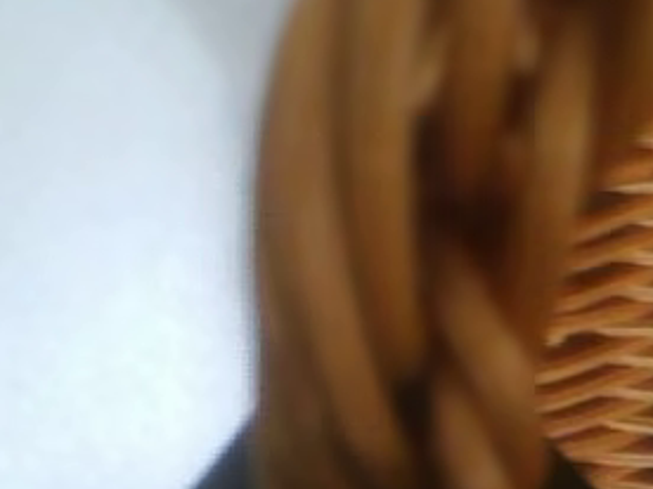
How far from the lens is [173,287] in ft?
0.55

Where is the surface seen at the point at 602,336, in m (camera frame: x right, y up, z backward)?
(0.035, -0.012, -0.155)

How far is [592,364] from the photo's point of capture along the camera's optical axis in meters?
0.16

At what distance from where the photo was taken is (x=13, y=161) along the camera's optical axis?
0.512 feet

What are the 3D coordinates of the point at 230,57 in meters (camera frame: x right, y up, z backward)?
(-0.012, 0.023, -0.153)

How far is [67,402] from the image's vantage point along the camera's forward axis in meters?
0.17

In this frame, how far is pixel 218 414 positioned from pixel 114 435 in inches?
0.58

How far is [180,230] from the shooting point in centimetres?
16.2

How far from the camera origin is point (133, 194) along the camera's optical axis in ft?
0.52

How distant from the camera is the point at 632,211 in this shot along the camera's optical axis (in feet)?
0.48

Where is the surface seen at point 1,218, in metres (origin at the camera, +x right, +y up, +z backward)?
(-0.041, 0.003, -0.159)

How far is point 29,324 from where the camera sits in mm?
167

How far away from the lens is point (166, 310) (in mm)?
168
